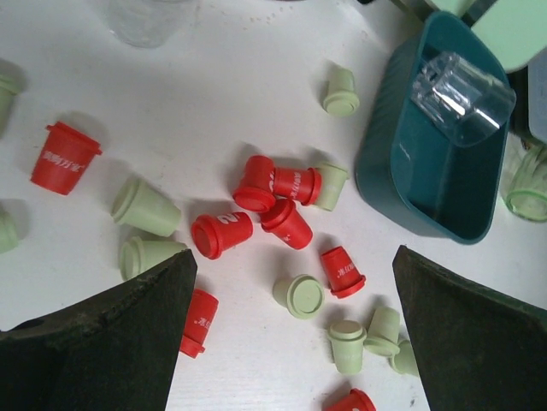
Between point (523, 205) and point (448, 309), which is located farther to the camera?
point (523, 205)

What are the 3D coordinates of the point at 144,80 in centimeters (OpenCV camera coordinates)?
(-10.5, -10.3, 27.2)

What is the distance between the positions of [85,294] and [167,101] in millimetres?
163

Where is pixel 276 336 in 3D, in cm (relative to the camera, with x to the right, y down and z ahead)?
(0.2, 11.7, 30.4)

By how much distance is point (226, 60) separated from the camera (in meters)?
0.307

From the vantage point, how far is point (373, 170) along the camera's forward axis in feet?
1.068

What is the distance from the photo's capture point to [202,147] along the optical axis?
289mm

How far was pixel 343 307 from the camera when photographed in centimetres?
34.0

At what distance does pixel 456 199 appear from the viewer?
0.406 meters

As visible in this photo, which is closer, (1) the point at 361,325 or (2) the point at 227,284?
(2) the point at 227,284

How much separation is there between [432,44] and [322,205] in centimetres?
24.7

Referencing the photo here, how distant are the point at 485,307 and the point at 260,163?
0.228 m

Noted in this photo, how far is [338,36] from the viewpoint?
0.373 meters

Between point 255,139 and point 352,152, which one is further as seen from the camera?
point 352,152

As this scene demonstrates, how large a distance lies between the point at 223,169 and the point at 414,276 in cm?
21.0

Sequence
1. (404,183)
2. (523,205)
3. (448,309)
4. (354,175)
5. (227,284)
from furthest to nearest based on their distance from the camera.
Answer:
(523,205) > (404,183) > (354,175) > (227,284) > (448,309)

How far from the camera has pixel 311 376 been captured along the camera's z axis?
1.037 feet

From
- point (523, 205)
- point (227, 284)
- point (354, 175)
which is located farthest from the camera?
point (523, 205)

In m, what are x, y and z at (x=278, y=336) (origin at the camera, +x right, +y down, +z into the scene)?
(0.004, 0.118, 0.305)

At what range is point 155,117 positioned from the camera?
27.3cm

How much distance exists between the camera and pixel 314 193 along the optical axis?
30.0cm

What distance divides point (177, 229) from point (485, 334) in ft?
0.766

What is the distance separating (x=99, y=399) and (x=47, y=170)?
0.187 metres
